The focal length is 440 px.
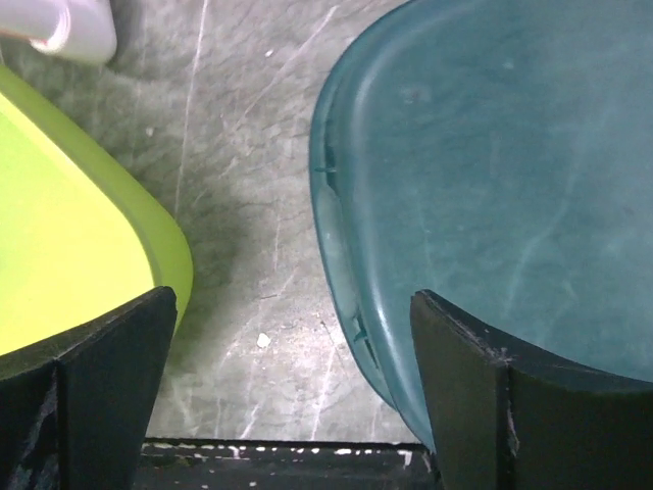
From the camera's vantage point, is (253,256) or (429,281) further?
(253,256)

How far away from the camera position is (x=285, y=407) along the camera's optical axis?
298 mm

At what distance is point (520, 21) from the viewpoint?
22.6 centimetres

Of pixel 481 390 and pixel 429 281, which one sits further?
pixel 429 281

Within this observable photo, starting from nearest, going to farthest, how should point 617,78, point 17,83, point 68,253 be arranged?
point 617,78, point 17,83, point 68,253

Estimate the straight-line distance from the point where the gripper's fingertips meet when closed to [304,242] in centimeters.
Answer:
12.9

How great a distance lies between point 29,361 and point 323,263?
202 mm

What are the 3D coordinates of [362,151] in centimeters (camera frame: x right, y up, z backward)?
(2.1, 5.4, -25.8)

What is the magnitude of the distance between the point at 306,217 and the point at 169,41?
0.145 meters

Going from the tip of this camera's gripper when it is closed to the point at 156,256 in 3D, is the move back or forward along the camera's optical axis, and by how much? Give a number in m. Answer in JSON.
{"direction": "forward", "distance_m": 0.074}

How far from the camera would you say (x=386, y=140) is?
0.253m

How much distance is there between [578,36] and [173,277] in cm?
24.4

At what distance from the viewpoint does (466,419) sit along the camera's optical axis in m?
0.096

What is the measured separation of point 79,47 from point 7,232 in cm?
17.3

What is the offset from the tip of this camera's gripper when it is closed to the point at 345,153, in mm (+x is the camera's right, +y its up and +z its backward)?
(22, 72, -111)

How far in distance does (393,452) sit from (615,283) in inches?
6.39

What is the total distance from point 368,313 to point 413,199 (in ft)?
0.243

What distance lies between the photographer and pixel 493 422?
0.270ft

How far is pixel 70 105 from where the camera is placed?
30.8 cm

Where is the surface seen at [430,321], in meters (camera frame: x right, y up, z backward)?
(0.029, -0.021, -0.124)

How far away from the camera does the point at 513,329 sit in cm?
25.1

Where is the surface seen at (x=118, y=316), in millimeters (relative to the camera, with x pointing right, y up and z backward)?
(-53, -18, -110)

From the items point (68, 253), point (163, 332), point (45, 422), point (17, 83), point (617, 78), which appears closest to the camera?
point (45, 422)

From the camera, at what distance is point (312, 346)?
0.938 feet

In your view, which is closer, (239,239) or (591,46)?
(591,46)

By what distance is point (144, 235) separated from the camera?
219 millimetres

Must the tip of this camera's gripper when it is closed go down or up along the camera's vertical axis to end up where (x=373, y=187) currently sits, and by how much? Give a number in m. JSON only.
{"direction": "up", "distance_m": 0.052}
